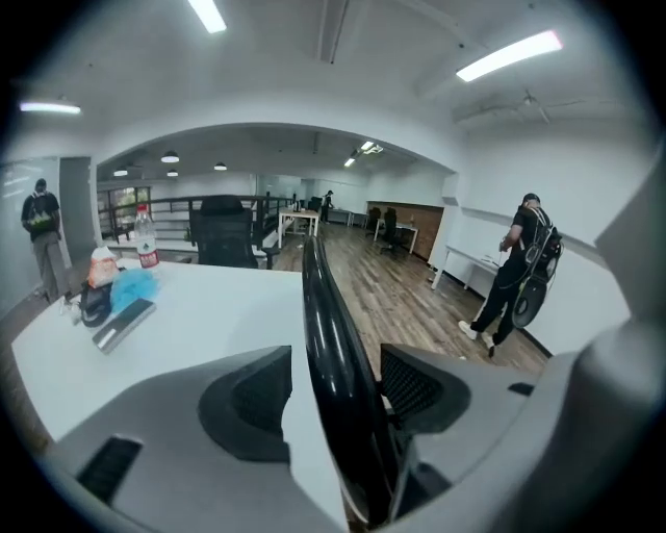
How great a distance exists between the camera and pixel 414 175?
160.67 inches

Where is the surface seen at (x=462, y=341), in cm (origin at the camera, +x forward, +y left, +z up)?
(131.2, -132.4, -77.0)

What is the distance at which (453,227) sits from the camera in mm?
2810

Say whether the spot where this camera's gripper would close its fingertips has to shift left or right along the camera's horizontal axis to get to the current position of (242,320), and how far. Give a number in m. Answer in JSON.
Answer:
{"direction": "left", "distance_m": 0.220}

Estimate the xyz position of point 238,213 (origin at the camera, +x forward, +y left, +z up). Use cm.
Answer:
(123.4, 86.9, 49.0)

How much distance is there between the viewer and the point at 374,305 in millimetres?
1774

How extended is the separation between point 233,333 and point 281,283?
0.225 m

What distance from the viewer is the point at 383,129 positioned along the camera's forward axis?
6.582 ft

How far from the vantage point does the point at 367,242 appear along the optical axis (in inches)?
192.96

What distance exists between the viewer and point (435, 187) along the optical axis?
10.949ft

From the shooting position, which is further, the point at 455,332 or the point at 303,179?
the point at 303,179

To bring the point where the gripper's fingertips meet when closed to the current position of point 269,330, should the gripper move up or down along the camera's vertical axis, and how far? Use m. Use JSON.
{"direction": "down", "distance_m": 0.077}

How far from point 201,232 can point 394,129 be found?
303.9 centimetres

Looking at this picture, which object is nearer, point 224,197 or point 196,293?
point 196,293

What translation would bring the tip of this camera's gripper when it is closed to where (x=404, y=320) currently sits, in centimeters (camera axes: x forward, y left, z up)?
(147.4, -72.2, -50.0)

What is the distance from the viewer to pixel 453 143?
214.7 centimetres

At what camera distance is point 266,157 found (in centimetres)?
468.1

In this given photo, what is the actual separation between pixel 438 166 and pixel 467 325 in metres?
2.863

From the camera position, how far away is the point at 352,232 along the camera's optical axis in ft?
20.059

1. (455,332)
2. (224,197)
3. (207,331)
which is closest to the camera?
(207,331)

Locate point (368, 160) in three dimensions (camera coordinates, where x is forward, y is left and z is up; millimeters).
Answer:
(5191, -1214, 4064)

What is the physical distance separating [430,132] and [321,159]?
3978mm

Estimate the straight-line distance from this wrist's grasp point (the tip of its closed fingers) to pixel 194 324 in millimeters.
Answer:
362

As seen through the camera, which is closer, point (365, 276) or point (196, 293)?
point (196, 293)

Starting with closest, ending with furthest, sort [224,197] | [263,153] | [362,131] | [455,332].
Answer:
[224,197] → [455,332] → [362,131] → [263,153]

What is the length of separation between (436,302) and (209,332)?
2464mm

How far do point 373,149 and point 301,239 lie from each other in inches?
135.45
